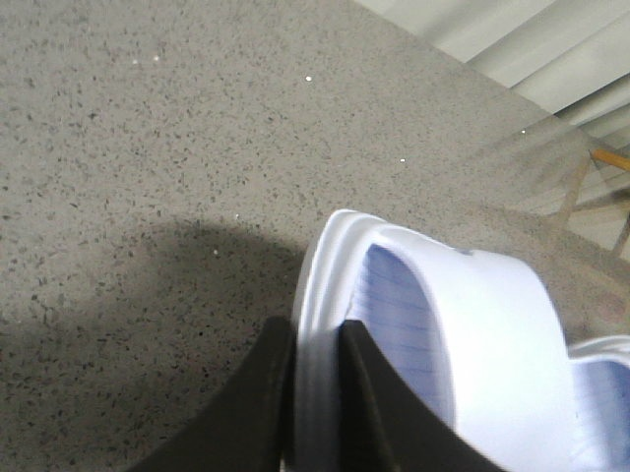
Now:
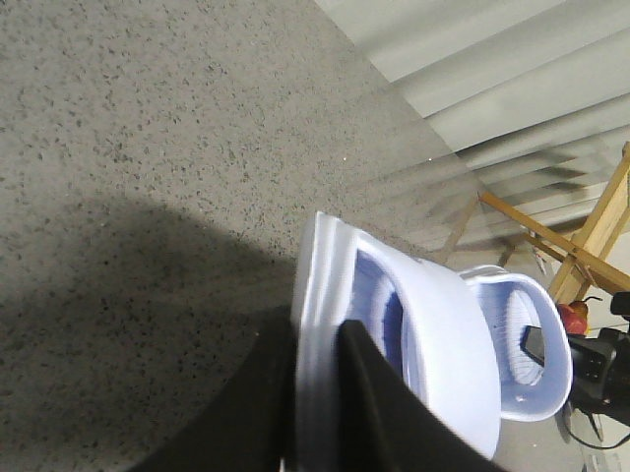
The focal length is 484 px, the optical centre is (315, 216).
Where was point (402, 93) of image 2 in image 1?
[480, 70]
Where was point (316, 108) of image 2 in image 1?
[384, 121]
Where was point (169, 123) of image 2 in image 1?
[239, 187]
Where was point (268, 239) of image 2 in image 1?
hidden
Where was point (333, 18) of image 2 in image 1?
[390, 17]
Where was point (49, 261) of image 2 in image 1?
[154, 346]
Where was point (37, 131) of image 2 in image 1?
[127, 232]
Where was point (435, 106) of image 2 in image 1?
[520, 74]
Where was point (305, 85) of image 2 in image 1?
[369, 100]
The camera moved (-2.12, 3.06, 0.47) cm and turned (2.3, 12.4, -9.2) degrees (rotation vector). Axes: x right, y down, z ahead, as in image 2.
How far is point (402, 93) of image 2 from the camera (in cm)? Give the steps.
Same point in image 1: (480, 70)
Lens distortion: small
Without the rotation = (480, 70) rotated by (-2.3, -12.4, 9.2) degrees = (387, 116)
Parallax in y = 116 − 93 = 23 px
Pixels from centre = 116 − 216 = -100 px
Depth = (focal length × move down − pixels from centre × move ahead) ÷ parallax = (484 × 3.06 − (-100) × 0.47) ÷ 23 = (1481.04 − (-47)) ÷ 23 = 1528.04 ÷ 23 = 66.4 cm
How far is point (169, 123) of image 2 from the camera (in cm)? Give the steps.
Same point in image 1: (239, 187)
Lens distortion: small
Without the rotation = (239, 187) rotated by (-2.3, -12.4, 9.2) degrees = (131, 184)
Parallax in y = 184 − 123 = 61 px
Pixels from centre = 184 − 216 = -32 px
Depth = (focal length × move down − pixels from centre × move ahead) ÷ parallax = (484 × 3.06 − (-32) × 0.47) ÷ 61 = (1481.04 − (-15.04)) ÷ 61 = 1496.08 ÷ 61 = 24.5 cm
